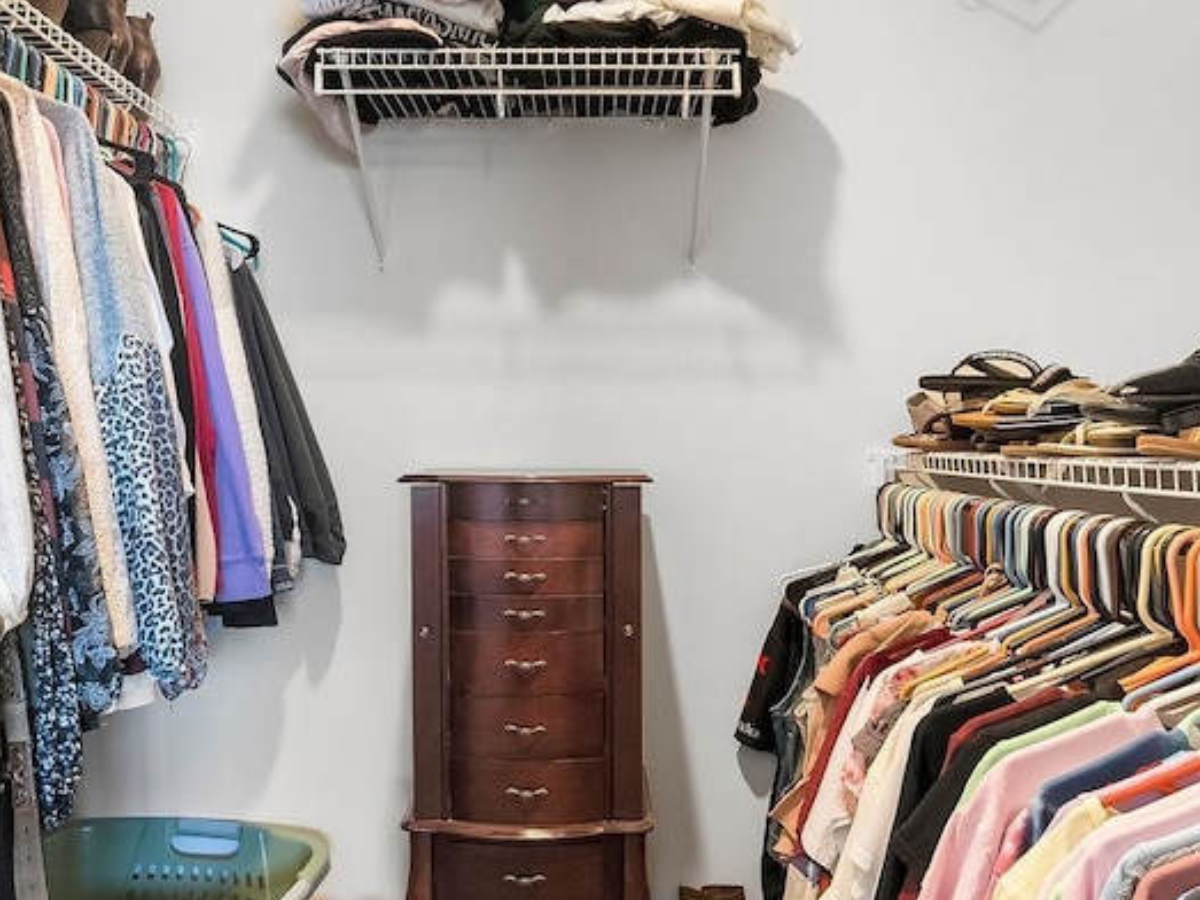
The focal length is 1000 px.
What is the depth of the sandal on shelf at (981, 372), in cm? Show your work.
Edges: (917, 385), (1043, 365)
Actual span: about 22.2 cm
Apparent span = sqrt((1043 - 917)^2 + (385 - 365)^2) = 128 px
Depth = focal length * actual span / apparent span = 1000 * 22.2 / 128 = 173.4 cm
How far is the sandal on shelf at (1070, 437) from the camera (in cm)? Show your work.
Edges: (1010, 439), (1137, 439)
Actual span: about 14.9 cm
Apparent span = 1137 - 1010 = 127 px
Depth = focal length * actual span / apparent span = 1000 * 14.9 / 127 = 117.3 cm
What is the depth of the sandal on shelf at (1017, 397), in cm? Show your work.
Edges: (953, 415), (1079, 407)
Actual span: about 18.9 cm
Apparent span = sqrt((1079 - 953)^2 + (415 - 407)^2) = 126 px
Depth = focal length * actual span / apparent span = 1000 * 18.9 / 126 = 150.0 cm
